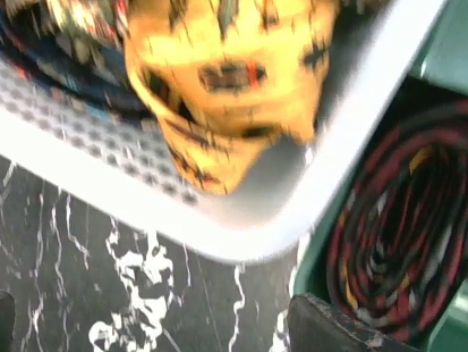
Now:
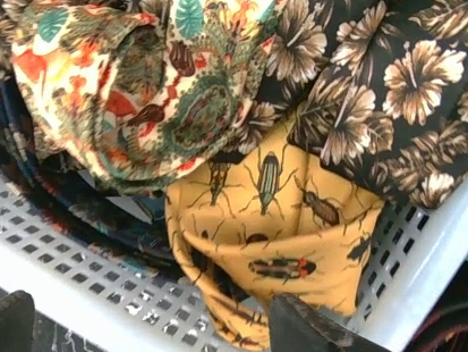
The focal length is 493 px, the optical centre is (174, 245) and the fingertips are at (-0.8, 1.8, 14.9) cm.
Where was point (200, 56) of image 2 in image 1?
out of view
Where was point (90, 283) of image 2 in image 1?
[55, 130]
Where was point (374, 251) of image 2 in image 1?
[334, 64]
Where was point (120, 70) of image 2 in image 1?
out of view
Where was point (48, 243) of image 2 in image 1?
[16, 98]
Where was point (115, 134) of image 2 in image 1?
out of view
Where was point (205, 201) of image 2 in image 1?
[163, 28]
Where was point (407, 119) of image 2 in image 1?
out of view
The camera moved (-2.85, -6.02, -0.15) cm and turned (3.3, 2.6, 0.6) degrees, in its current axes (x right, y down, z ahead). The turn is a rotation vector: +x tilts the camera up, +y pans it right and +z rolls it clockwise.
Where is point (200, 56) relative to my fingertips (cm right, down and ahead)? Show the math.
In image 1: out of view, so can't triangulate
Depth by eye ≈ 18.0 cm
Right of the camera = (x − centre x) × depth ÷ focal length = (200 − 174) × 18.0 ÷ 493 = 0.9 cm
Down from the camera = (y − centre y) × depth ÷ focal length = (56 − 245) × 18.0 ÷ 493 = -6.9 cm
Offset = (right, down, depth) − fingertips = (0.9, -6.9, 18.0) − (-0.8, 1.8, 14.9) = (1.7, -8.7, 3.1) cm
Is that point where the fingertips would close? no
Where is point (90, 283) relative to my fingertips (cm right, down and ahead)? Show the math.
In image 1: (55, 130)
Lens distortion: small
With the camera's turn undone = (55, 130) rotated by (-3.3, -2.6, -0.6) degrees = (32, 160)
Disparity in y = 160 − 283 = -123 px
Pixels from centre = 160 − 245 = -85 px
Depth = (focal length × move down − pixels from centre × move ahead) ÷ disparity = (493 × (-6.02) − (-85) × (-0.15)) ÷ (-123) = (-2967.86 − 12.75) ÷ (-123) = -2980.61 ÷ (-123) = 24.2 cm
Right of the camera = (x − centre x) × depth ÷ focal length = (90 − 174) × 24.2 ÷ 493 = -4.1 cm
Down from the camera = (y − centre y) × depth ÷ focal length = (283 − 245) × 24.2 ÷ 493 = 1.9 cm
Offset = (right, down, depth) − fingertips = (-4.1, 1.9, 24.2) − (-0.8, 1.8, 14.9) = (-3.3, 0.1, 9.3) cm
Is that point where the fingertips would close? no
